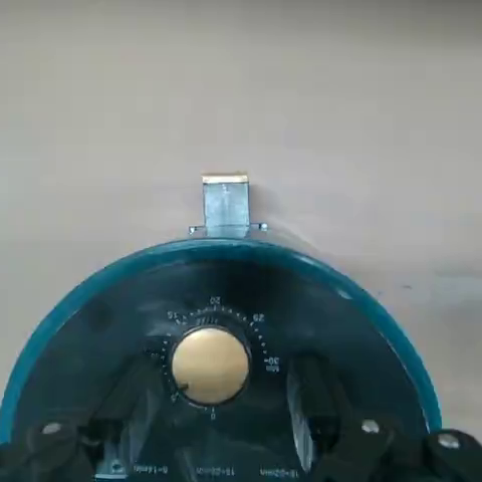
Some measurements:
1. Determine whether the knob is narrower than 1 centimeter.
Nope
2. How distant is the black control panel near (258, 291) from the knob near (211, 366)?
3.8 centimeters
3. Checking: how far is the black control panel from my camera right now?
17.3 centimeters
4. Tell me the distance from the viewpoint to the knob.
15.5 centimeters
